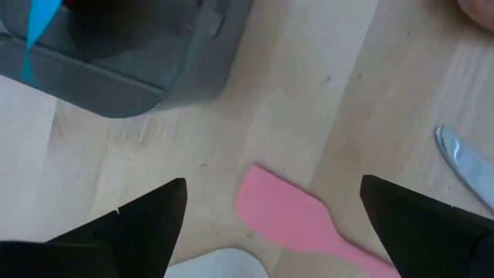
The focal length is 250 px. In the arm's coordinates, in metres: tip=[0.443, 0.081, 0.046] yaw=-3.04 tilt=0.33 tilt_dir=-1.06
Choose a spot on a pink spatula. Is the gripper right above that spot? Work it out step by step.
Pink spatula: at (285, 215)
Where the gripper would land: (275, 169)
Gap right in the image ≈ 0.006 m
Gap up in the image ≈ -0.029 m
Image right, in the arm's axes = (cos(yaw), sin(yaw)) = (cos(-3.04), sin(-3.04)) = (-0.995, -0.101)
Image up, in the arm's axes = (-sin(yaw), cos(yaw)) = (0.101, -0.995)
Move = gap right · image right + gap up · image up = 0.006 · (-0.995, -0.101) + (-0.029) · (0.101, -0.995) = (-0.009, 0.028) m
New position = tip + move = (0.443, 0.081) + (-0.009, 0.028) = (0.434, 0.109) m
Length of the move = √((-0.009)² + 0.028²) = 0.029 m
Lined up (within 0.02 m)? 0.029 ≥ 0.02, so no
